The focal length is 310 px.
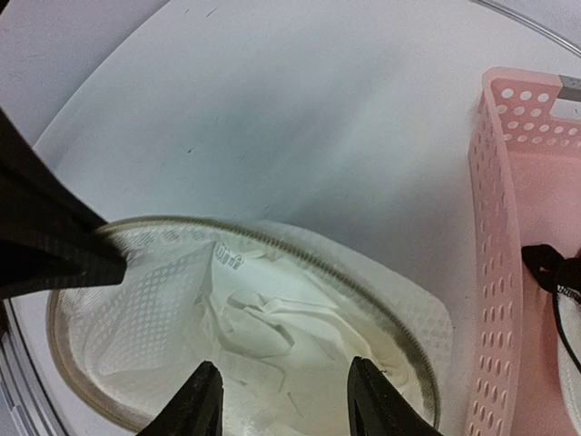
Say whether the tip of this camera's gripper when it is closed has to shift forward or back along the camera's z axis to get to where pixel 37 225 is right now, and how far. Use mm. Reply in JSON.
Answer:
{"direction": "back", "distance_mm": 20}

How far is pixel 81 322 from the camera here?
11.5 cm

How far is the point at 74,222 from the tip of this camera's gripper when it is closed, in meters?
0.09

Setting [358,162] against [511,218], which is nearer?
[511,218]

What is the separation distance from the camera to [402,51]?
0.899 feet

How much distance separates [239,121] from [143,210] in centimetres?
13.0

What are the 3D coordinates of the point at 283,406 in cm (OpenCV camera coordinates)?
(0.0, 12.4, 18.2)

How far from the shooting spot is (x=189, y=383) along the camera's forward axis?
7.6 centimetres

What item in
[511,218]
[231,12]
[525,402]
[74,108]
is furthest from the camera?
[74,108]

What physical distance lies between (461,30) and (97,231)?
14.93 inches

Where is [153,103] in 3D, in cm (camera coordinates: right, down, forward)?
(-16.2, -14.4, 34.7)

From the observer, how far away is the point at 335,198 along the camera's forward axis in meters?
0.24

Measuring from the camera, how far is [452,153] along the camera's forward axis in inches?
8.89

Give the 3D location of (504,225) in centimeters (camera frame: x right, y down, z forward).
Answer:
(11.8, 0.4, 14.0)

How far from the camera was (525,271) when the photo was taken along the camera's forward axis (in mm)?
179

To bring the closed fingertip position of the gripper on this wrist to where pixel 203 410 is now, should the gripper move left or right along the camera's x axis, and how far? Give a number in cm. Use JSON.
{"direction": "left", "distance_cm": 2.1}

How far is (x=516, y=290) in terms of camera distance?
11.5cm

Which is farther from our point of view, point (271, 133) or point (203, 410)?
point (271, 133)

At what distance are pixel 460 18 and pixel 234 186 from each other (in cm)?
32.3

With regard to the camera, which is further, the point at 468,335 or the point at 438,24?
the point at 438,24

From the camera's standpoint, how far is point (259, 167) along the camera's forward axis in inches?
10.60

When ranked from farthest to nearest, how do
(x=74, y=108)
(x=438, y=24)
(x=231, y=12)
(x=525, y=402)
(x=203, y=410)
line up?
1. (x=74, y=108)
2. (x=231, y=12)
3. (x=438, y=24)
4. (x=525, y=402)
5. (x=203, y=410)

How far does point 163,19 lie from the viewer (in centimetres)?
43.3

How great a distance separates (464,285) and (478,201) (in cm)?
6.1

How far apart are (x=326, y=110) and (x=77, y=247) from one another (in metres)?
0.24

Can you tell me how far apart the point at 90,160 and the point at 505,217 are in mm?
434

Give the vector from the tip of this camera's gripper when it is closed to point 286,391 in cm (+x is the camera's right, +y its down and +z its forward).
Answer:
(0.1, 6.3, 9.1)
